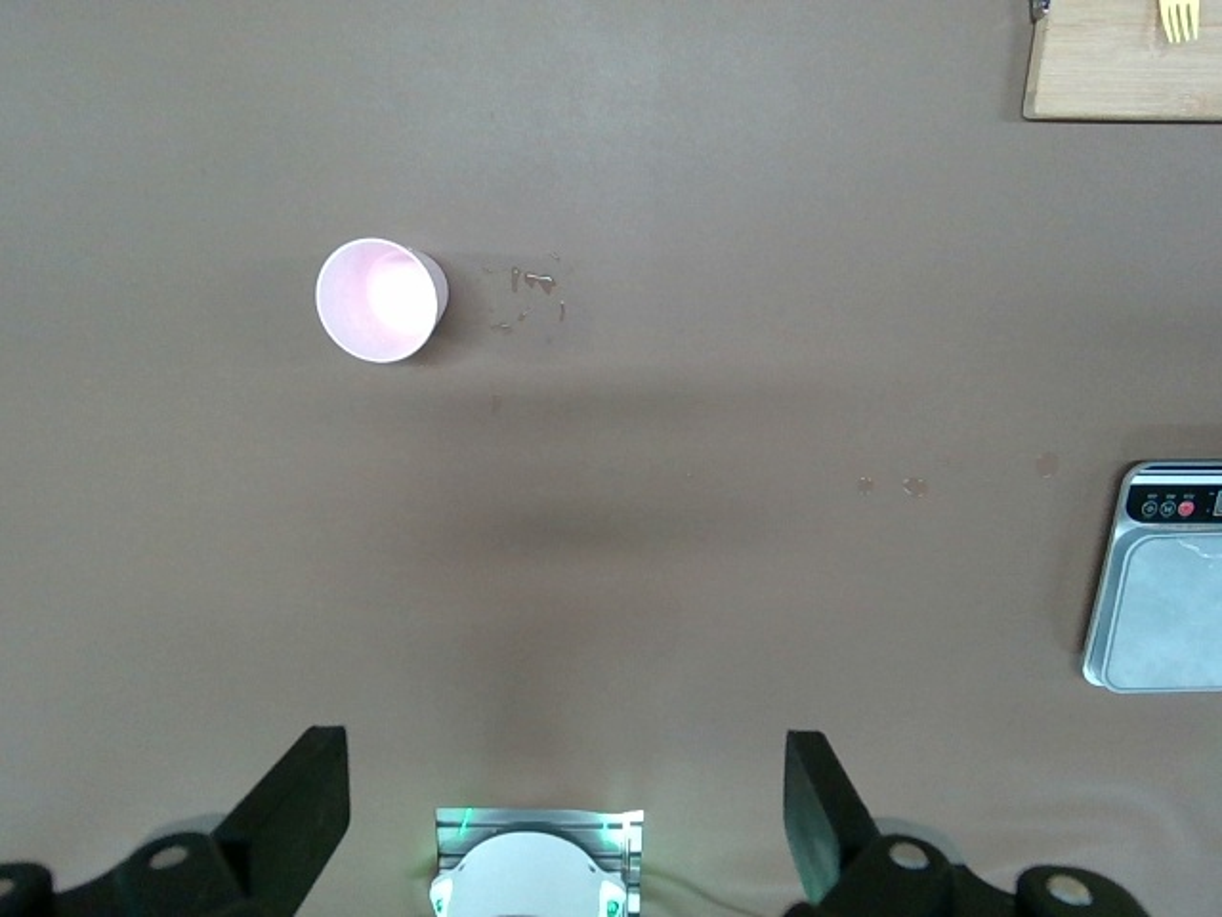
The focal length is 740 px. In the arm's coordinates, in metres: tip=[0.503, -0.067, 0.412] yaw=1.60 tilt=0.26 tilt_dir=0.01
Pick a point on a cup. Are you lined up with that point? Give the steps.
Cup: pixel (379, 295)
Spot straight below the gripper: (604, 357)
Offset right in the image ≈ -0.160 m
Offset up in the image ≈ 0.052 m
Image right, in the arm's axes = (cos(yaw), sin(yaw)) = (cos(1.60), sin(1.60)) = (-0.029, 1.000)
Image up, in the arm's axes = (-sin(yaw), cos(yaw)) = (-1.000, -0.029)
Move = offset right · image right + offset up · image up = -0.160 · (-0.029, 1.000) + 0.052 · (-1.000, -0.029) = (-0.047, -0.162) m
New position = tip + move = (0.503, -0.067) + (-0.047, -0.162) = (0.456, -0.229) m
Length of the move = √((-0.047)² + (-0.162)²) = 0.169 m
Lined up (within 0.02 m)? 0.169 ≥ 0.02, so no
